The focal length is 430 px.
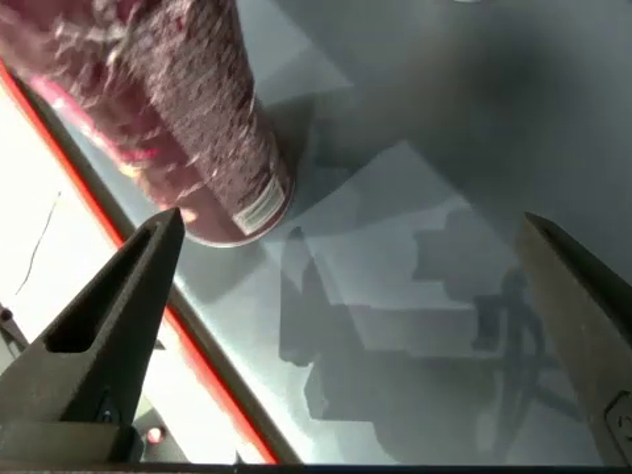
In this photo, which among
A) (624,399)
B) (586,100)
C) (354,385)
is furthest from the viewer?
(586,100)

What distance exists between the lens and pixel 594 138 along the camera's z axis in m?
0.237

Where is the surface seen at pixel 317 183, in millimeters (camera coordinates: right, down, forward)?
(1, -29, 238)

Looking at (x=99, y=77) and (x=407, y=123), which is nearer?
(x=99, y=77)

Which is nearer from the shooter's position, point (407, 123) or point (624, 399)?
point (624, 399)

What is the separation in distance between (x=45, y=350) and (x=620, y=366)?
10.3cm

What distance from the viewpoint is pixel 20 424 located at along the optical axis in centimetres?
6.2

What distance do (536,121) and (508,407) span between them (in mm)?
155

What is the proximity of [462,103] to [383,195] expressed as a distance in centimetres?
7.3

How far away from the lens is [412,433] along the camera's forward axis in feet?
0.655

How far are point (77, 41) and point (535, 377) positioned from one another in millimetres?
221

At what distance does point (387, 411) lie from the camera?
203mm

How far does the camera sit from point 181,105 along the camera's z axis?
0.123 m

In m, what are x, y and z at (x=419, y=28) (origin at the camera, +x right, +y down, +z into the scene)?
(0.063, -0.127, 0.259)

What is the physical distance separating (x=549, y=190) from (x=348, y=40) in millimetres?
145

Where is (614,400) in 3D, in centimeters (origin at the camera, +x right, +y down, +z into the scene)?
(5.6, 3.1, 8.0)

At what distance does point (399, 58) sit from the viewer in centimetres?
25.5

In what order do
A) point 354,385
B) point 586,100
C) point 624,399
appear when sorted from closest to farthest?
point 624,399 → point 354,385 → point 586,100

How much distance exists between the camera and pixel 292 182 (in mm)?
237

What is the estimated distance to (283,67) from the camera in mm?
256

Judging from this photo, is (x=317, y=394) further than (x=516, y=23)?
No

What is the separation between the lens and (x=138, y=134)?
123 millimetres

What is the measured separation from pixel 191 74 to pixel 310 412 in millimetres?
159
